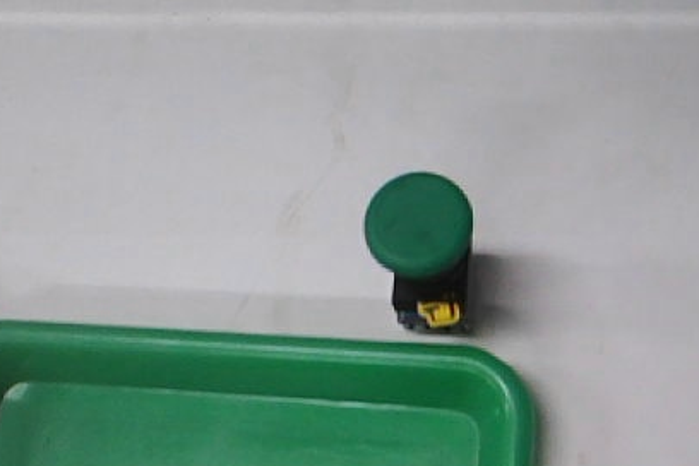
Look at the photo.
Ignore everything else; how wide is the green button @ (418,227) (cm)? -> ~3.7 cm.
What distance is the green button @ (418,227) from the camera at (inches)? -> ~11.6 in.
